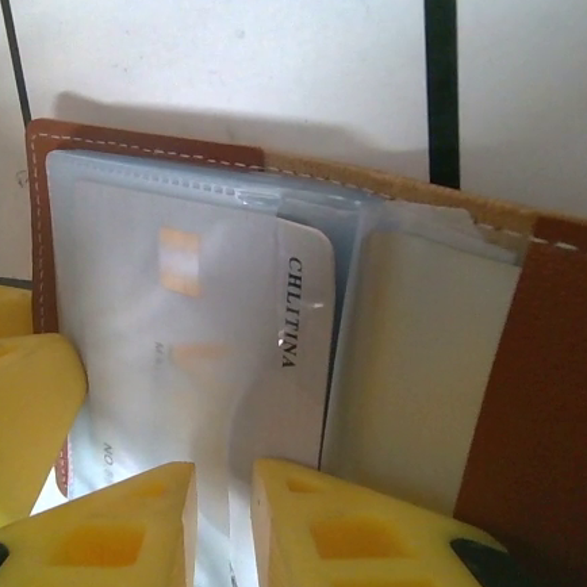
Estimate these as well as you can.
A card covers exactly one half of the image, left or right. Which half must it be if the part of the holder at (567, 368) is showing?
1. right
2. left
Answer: 2.
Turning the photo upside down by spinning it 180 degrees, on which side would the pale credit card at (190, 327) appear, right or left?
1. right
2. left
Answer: 1.
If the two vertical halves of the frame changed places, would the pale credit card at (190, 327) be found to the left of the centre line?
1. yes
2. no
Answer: 2.
